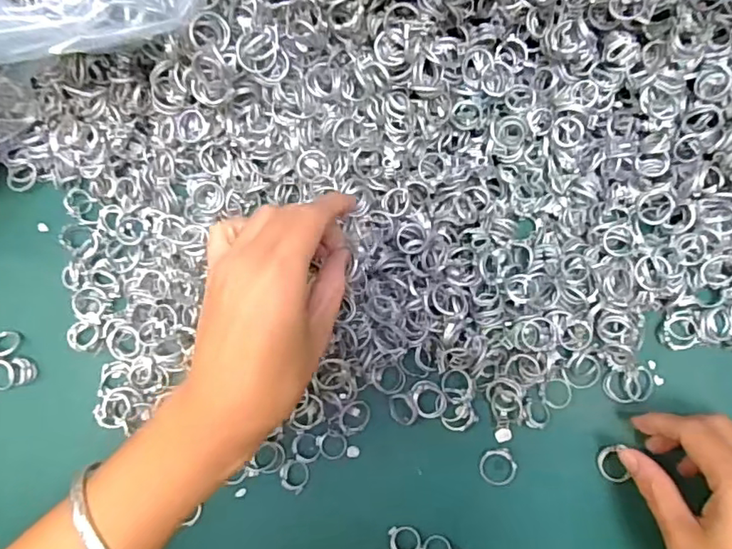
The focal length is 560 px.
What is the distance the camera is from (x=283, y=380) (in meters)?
0.256

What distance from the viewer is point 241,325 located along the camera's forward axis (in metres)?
0.247

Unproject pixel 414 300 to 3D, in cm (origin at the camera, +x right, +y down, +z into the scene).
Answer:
(3.0, 1.6, 34.2)

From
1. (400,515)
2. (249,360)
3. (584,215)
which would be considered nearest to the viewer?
(249,360)

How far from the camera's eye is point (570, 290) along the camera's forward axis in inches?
13.96

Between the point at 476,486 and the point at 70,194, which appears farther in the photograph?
the point at 70,194

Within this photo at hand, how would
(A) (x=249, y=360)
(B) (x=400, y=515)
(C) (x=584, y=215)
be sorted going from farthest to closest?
(C) (x=584, y=215)
(B) (x=400, y=515)
(A) (x=249, y=360)

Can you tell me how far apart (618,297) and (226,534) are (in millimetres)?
282

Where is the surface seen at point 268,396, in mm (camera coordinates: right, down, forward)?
(-44, 56, 254)

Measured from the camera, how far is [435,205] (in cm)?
37.2

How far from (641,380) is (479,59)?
228 millimetres

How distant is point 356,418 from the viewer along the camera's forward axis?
35.0cm

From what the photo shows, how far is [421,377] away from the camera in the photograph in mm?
356

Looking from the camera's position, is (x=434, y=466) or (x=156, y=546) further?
(x=434, y=466)

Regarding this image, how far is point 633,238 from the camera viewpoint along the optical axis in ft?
1.174

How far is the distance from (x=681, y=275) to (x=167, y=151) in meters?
0.339

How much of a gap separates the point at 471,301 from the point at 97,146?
0.264 metres

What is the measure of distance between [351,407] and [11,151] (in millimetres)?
288

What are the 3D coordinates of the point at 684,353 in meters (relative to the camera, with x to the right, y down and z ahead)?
(0.201, 0.050, 0.353)

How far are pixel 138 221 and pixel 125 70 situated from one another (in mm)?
96

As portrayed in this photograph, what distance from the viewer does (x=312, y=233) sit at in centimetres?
25.9

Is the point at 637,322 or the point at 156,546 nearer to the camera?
the point at 156,546

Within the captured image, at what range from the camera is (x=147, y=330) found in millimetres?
356
